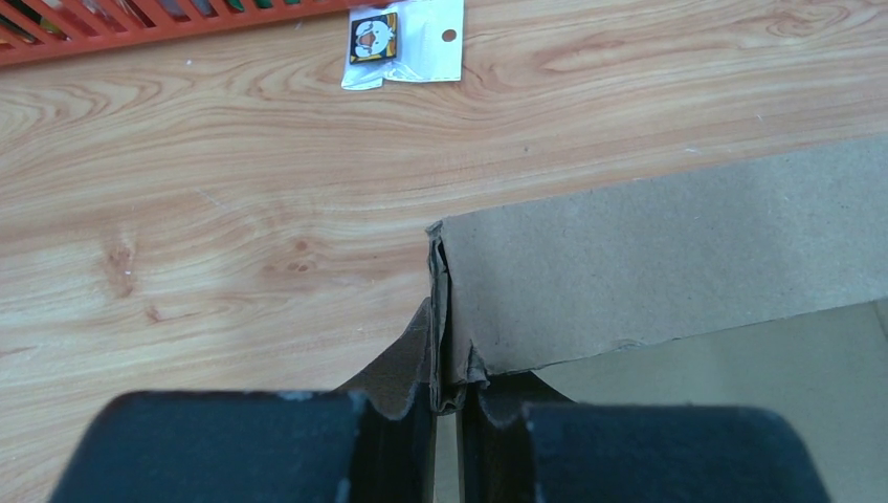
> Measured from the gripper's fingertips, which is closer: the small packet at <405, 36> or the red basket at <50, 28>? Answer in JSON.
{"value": "small packet"}
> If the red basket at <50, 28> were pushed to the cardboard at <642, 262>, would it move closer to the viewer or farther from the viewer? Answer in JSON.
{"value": "closer"}
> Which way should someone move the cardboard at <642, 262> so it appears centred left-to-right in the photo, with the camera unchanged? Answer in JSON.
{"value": "left"}
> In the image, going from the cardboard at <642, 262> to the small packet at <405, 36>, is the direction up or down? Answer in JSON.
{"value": "up"}
